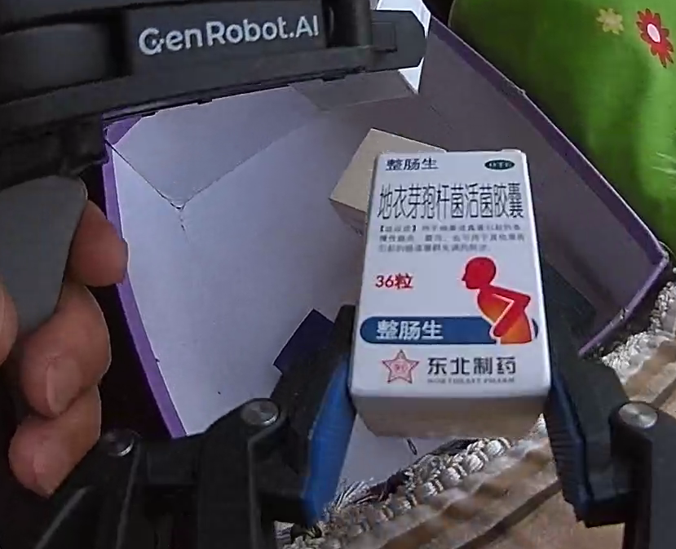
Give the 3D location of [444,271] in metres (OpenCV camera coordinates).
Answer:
(0.022, -0.001, 0.104)

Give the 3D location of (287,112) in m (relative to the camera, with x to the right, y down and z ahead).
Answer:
(-0.046, -0.134, 0.407)

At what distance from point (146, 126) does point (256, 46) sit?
1.039 ft

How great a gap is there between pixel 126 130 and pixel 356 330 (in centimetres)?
31.3

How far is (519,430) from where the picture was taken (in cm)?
10.2

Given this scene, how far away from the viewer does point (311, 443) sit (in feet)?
0.27

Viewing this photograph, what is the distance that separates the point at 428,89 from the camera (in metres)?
0.36

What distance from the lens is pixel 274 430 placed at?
8.3 cm

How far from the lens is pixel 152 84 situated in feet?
0.22

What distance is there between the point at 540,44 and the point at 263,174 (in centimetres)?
25.1

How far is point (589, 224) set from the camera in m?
0.24

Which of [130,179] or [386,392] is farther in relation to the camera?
[130,179]

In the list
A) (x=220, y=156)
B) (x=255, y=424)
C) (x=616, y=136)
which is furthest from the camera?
(x=220, y=156)

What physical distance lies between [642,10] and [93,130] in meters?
0.28

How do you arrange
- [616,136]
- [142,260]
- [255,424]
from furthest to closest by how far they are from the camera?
[142,260], [616,136], [255,424]

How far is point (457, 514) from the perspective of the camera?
13.7 centimetres

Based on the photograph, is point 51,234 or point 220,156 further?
point 220,156

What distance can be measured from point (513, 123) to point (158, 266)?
0.839 ft

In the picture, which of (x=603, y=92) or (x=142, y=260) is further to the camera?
(x=142, y=260)

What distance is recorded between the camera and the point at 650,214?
0.20 m

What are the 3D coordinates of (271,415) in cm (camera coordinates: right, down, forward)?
(-1.2, 2.5, 8.6)

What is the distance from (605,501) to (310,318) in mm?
282

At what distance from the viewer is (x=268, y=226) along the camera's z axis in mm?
395
